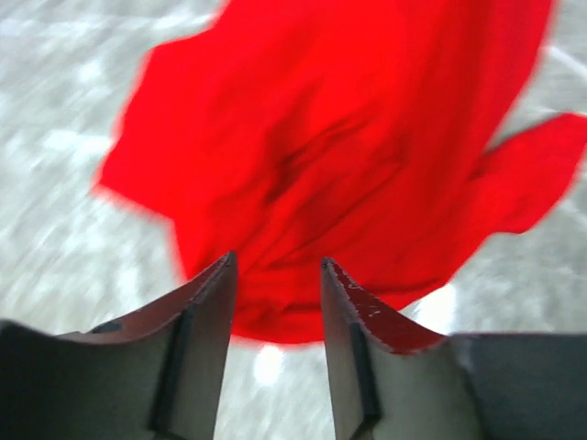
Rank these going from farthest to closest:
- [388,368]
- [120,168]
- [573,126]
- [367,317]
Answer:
[120,168] → [573,126] → [367,317] → [388,368]

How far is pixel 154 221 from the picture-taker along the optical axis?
300mm

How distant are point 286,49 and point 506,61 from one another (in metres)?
0.16

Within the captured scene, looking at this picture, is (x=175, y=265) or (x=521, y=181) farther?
(x=175, y=265)

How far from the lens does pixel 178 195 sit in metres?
0.29

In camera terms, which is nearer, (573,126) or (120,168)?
(573,126)

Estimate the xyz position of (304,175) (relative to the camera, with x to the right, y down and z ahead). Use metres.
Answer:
(0.010, -0.035, 0.272)

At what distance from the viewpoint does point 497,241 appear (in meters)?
0.26

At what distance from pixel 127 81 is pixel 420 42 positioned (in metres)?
0.24

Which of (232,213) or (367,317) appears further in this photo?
(232,213)

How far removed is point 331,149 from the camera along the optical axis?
27.2 cm

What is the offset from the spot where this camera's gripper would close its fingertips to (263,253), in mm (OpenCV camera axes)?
(-16, 6, 122)

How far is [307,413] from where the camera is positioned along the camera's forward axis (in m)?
0.28

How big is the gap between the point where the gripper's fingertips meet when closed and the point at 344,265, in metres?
0.13

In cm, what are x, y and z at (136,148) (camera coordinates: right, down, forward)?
(-13.1, -6.2, 30.0)

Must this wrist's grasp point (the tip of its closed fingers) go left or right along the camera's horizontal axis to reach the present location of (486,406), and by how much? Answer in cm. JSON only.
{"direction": "right", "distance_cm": 2.2}

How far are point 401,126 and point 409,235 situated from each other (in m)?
0.08

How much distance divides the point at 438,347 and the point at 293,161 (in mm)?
243

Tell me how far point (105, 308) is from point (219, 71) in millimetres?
220

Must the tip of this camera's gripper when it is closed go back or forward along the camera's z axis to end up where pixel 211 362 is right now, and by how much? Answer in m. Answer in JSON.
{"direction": "back", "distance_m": 0.042}

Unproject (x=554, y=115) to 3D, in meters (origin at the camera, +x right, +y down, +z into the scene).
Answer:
(0.189, -0.077, 0.255)

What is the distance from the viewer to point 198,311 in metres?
0.09

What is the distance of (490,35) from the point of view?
259mm

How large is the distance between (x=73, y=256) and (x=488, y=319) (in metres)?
0.34

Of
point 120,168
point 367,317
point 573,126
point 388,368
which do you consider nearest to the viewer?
point 388,368

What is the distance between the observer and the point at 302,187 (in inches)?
10.68

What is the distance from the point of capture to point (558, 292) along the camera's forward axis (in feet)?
0.83
